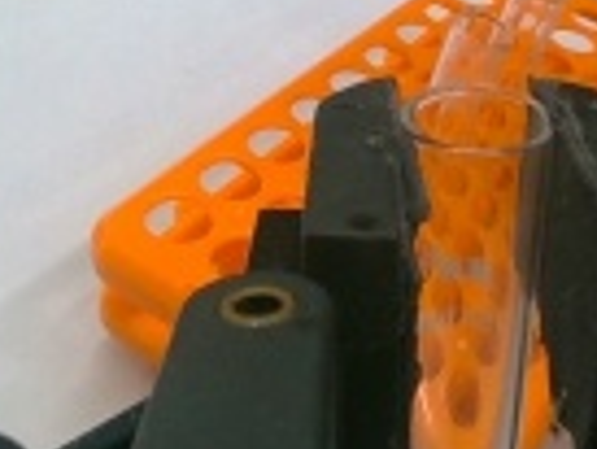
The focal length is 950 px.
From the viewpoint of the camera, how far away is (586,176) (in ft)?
0.277

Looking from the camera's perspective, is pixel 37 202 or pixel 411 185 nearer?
pixel 411 185

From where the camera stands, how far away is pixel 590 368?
0.081 meters

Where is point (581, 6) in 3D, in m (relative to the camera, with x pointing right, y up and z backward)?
(0.117, 0.090, -0.378)

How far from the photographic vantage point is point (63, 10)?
416 millimetres

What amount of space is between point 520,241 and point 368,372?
0.023 meters

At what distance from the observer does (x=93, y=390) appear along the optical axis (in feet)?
0.899

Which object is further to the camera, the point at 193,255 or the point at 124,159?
the point at 124,159

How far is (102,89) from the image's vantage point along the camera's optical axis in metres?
0.377

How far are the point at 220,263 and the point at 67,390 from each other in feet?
0.194

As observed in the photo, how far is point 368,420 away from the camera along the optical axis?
0.084 metres

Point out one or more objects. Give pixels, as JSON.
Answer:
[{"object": "glass tube", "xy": [464, 346]}]

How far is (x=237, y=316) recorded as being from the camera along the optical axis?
0.074 metres

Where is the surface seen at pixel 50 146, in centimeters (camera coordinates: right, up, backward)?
(-8.9, 2.9, -34.8)

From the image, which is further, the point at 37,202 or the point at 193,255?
the point at 37,202

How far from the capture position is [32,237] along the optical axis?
0.315m

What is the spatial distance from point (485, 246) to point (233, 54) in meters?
0.327

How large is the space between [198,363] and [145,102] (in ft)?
1.038
